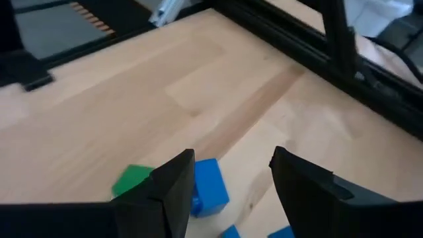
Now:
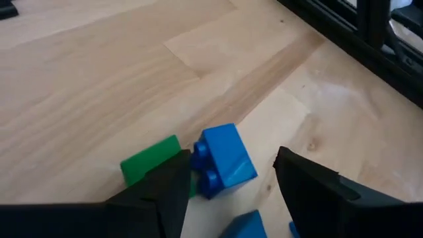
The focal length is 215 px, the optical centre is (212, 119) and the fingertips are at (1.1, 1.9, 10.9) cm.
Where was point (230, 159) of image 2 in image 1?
[210, 188]
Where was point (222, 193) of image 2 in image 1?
[206, 213]
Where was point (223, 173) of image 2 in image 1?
[203, 198]
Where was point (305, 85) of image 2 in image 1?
[285, 115]
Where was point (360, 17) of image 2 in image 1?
[331, 46]
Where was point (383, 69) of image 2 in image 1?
[359, 93]
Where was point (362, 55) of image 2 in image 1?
[339, 82]
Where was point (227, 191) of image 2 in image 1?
[210, 212]
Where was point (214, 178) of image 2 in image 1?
[197, 201]
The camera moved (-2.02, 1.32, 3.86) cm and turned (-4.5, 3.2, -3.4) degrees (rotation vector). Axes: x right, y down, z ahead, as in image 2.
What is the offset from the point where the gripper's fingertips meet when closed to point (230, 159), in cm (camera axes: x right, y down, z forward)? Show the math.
In image 1: (210, 188)
Lens distortion: small
With the camera's turn undone = (210, 188) rotated by (4.5, -3.2, 3.4) degrees = (195, 169)
Shift in x = 195 - 230 = -35 px
Pixels from centre = 195 - 212 = -17 px
Depth = (focal length · move right - pixels from centre · move ahead) / shift = (215 · (-2.02) - (-17) · 3.86) / (-35) = (-434.3 - (-65.62)) / (-35) = -368.68 / (-35) = 10.5 cm
Right of the camera = (x - centre x) · depth / focal length = (230 - 212) · 10.5 / 215 = 0.9 cm
Down from the camera = (y - centre y) · depth / focal length = (159 - 119) · 10.5 / 215 = 2.0 cm
From the fingertips = (right, down, depth) - fingertips = (0.9, 2.0, 10.5) - (1.1, 1.9, 10.9) = (-0.2, 0.1, -0.4) cm
Between the fingers? yes
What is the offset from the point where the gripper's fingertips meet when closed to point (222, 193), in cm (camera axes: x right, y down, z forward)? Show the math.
In image 1: (206, 213)
Lens distortion: small
With the camera's turn undone = (206, 213) rotated by (4.5, -3.2, 3.4) degrees = (189, 193)
Shift in x = 189 - 222 = -33 px
Pixels from centre = 189 - 212 = -23 px
Depth = (focal length · move right - pixels from centre · move ahead) / shift = (215 · (-2.02) - (-23) · 3.86) / (-33) = (-434.3 - (-88.78)) / (-33) = -345.52 / (-33) = 10.5 cm
Right of the camera = (x - centre x) · depth / focal length = (222 - 212) · 10.5 / 215 = 0.5 cm
Down from the camera = (y - centre y) · depth / focal length = (193 - 119) · 10.5 / 215 = 3.6 cm
From the fingertips = (right, down, depth) - fingertips = (0.5, 3.6, 10.5) - (1.1, 1.9, 10.9) = (-0.6, 1.7, -0.4) cm
Between the fingers? maybe
